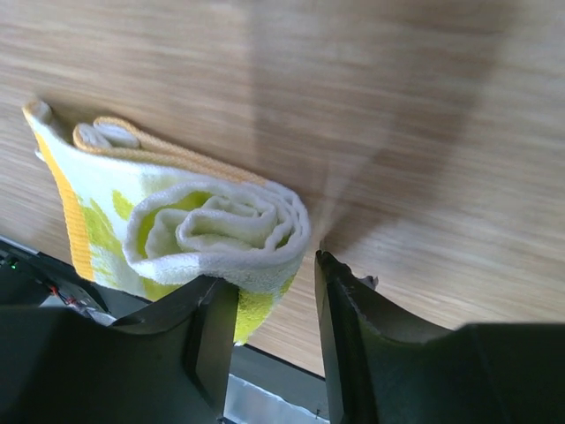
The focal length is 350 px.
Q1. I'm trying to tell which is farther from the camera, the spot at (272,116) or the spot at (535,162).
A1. spot at (272,116)

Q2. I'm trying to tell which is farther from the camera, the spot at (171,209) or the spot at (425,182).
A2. spot at (171,209)

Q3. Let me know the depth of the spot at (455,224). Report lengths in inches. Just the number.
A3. 4.3

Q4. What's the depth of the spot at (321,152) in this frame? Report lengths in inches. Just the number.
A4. 4.4

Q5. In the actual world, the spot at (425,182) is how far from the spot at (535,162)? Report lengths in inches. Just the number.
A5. 1.1

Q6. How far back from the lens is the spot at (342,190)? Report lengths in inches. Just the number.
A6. 4.7

